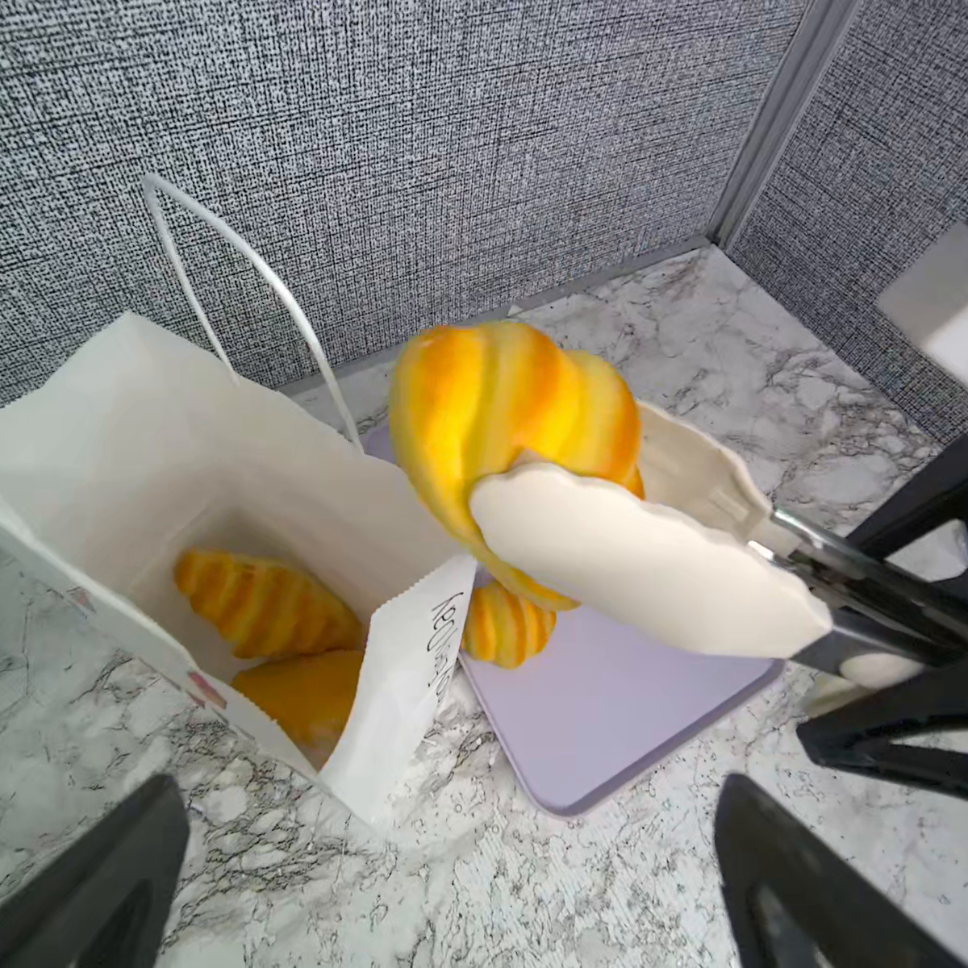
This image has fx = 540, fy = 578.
Approach-axis distance from fingertips to the bag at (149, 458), please. -> 24.4 centimeters
Where along the depth axis is the lilac tray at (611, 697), counting from the camera? -> 45.7 centimeters
How far across, left or right, is the bag from the jaws? -> left: 17.6 centimeters
hmm, the lilac tray... left of my hand or right? -> right
